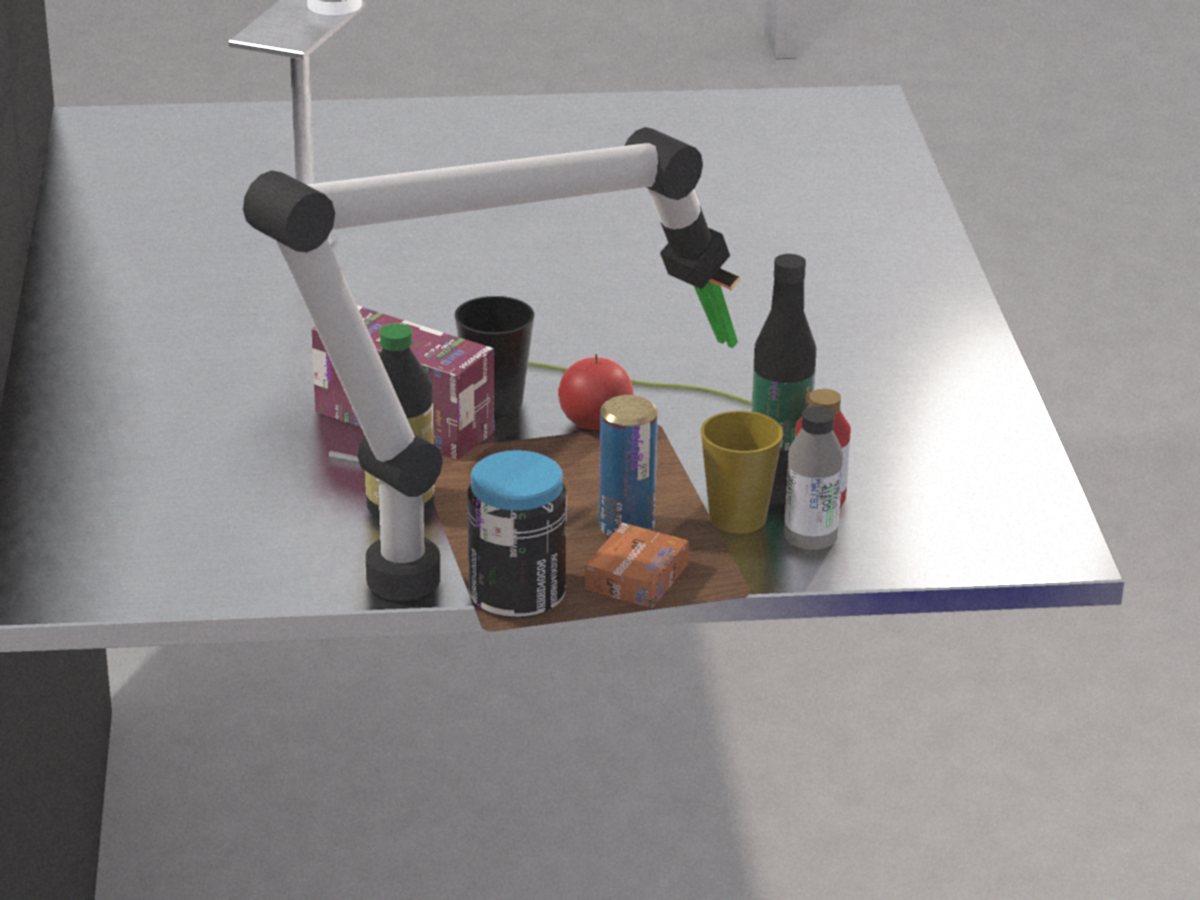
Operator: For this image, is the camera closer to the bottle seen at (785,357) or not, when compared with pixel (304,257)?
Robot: No.
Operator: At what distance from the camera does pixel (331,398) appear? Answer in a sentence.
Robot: Pixel (331,398) has a depth from the camera of 284 centimeters.
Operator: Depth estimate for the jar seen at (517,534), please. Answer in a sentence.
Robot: The jar seen at (517,534) lies at roughly 250 centimeters from the camera.
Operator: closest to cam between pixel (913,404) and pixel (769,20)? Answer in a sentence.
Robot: For pixel (913,404) versus pixel (769,20), closer to the camera is pixel (913,404).
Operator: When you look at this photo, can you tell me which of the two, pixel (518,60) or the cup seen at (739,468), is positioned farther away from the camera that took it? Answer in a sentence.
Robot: Of pixel (518,60) and the cup seen at (739,468), the one with the larger depth is pixel (518,60).
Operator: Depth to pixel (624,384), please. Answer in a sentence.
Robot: From the look of it, pixel (624,384) is 281 centimeters from the camera.
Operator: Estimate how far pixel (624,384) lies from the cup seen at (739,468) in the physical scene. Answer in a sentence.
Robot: The straight-line distance between the cup seen at (739,468) and pixel (624,384) is 22 centimeters.
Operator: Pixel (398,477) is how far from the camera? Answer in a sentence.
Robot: Relative to the camera, pixel (398,477) sits at a depth of 250 centimeters.
